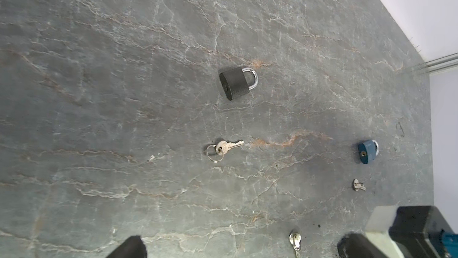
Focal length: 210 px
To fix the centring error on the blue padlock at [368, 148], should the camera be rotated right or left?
right
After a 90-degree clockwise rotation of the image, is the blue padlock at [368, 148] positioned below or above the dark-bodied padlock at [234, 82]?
below
